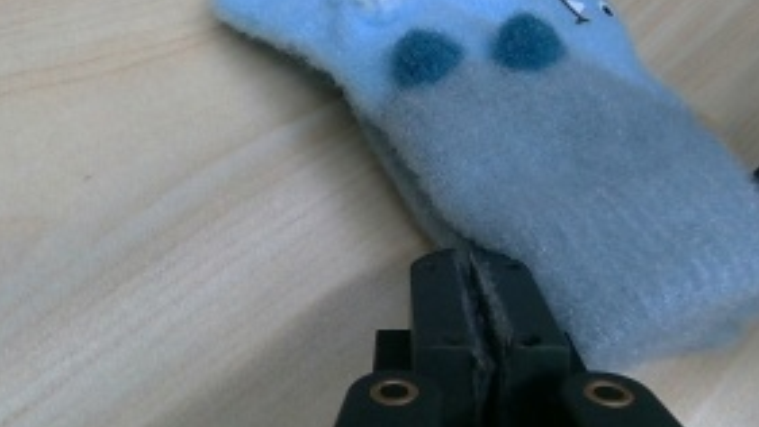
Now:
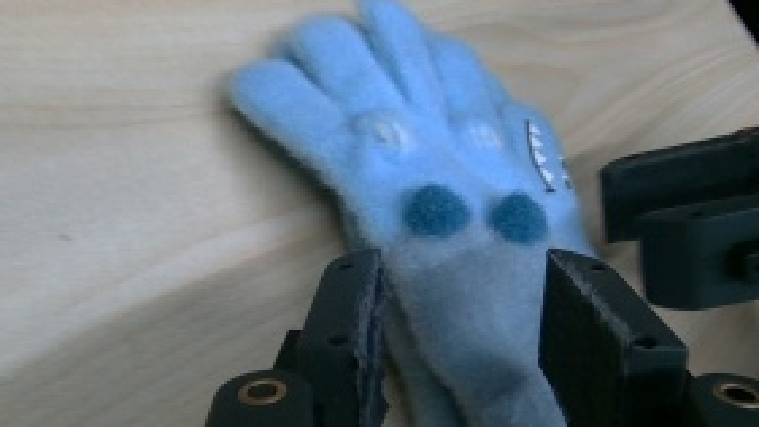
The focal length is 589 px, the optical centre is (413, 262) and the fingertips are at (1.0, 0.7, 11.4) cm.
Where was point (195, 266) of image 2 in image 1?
[215, 182]
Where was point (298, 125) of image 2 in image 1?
[277, 16]
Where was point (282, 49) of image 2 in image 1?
out of view
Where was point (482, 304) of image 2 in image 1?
[498, 146]
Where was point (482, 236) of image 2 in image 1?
[481, 72]
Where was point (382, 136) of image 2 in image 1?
[358, 0]
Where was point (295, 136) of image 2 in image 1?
[276, 28]
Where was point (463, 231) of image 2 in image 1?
[455, 70]
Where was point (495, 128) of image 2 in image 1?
out of view
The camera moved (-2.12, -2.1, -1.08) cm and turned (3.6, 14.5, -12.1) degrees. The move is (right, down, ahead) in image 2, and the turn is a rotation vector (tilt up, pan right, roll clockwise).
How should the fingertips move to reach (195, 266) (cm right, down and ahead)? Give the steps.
Match in image 1: (215, 182)
Lens distortion: small
Corrected for the turn = (215, 182) rotated by (-3.6, -14.5, 12.1) degrees = (55, 151)
Parallax in x = 55 - 195 = -140 px
Pixels from centre = 55 - 413 = -358 px
Depth = (focal length * move right - pixels from centre * move ahead) / parallax = (589 * (-2.12) - (-358) * (-1.08)) / (-140) = (-1248.68 - 386.64) / (-140) = -1635.32 / (-140) = 11.7 cm
Right of the camera = (x - centre x) * depth / focal length = (195 - 413) * 11.7 / 589 = -4.3 cm
Down from the camera = (y - centre y) * depth / focal length = (266 - 262) * 11.7 / 589 = 0.1 cm
From the fingertips = (right, down, depth) - fingertips = (-4.3, 0.1, 11.7) - (1.0, 0.7, 11.4) = (-5.3, -0.6, 0.3) cm
Would the fingertips close on that exact spot? no
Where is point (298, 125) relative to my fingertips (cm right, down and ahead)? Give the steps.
Match in image 1: (277, 16)
Lens distortion: small
Corrected for the turn = (277, 16) rotated by (-3.6, -14.5, 12.1) degrees = (170, 0)
Parallax in x = 170 - 298 = -128 px
Pixels from centre = 170 - 413 = -243 px
Depth = (focal length * move right - pixels from centre * move ahead) / parallax = (589 * (-2.12) - (-243) * (-1.08)) / (-128) = (-1248.68 - 262.44) / (-128) = -1511.12 / (-128) = 11.8 cm
Right of the camera = (x - centre x) * depth / focal length = (298 - 413) * 11.8 / 589 = -2.3 cm
Down from the camera = (y - centre y) * depth / focal length = (125 - 262) * 11.8 / 589 = -2.7 cm
From the fingertips = (right, down, depth) - fingertips = (-2.3, -2.7, 11.8) - (1.0, 0.7, 11.4) = (-3.3, -3.4, 0.4) cm
Would the fingertips close on that exact spot? no
